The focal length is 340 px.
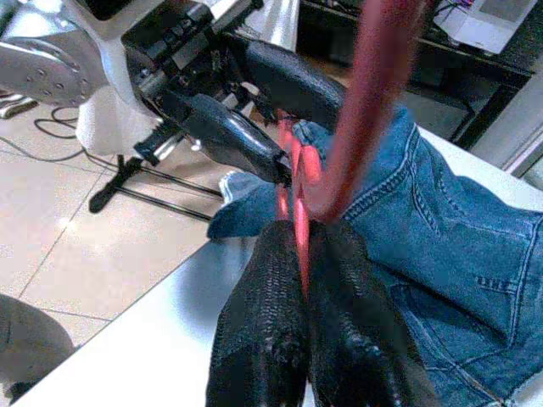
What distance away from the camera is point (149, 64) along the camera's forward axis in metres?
0.139

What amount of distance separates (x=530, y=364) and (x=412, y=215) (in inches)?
5.27

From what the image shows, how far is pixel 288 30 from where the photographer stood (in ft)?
3.192

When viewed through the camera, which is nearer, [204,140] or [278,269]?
[278,269]

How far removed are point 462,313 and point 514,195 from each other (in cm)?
32.8

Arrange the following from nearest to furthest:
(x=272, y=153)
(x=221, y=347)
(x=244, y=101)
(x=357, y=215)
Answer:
(x=221, y=347) → (x=272, y=153) → (x=244, y=101) → (x=357, y=215)

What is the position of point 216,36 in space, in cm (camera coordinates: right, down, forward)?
(-2.4, -7.2, 14.7)

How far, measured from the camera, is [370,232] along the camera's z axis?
23.0cm

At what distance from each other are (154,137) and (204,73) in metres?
0.039

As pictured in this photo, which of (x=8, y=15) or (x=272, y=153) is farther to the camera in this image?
(x=8, y=15)

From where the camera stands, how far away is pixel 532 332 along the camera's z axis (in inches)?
9.91

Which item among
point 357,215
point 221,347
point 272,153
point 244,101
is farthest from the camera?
point 357,215

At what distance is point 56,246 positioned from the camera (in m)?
1.014

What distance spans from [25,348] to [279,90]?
1.520 feet

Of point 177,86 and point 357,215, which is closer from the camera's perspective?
point 177,86

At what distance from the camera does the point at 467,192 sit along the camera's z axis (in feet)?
1.212

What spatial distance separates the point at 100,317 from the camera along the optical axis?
879mm

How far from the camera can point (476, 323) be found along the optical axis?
245mm

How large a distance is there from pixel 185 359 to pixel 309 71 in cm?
18.1

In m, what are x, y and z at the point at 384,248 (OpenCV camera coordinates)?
(0.077, 0.032, 0.230)

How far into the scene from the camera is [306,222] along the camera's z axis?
8.4 centimetres

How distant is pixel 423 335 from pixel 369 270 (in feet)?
0.685

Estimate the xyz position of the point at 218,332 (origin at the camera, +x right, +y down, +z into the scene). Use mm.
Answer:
(-10, 25, 63)
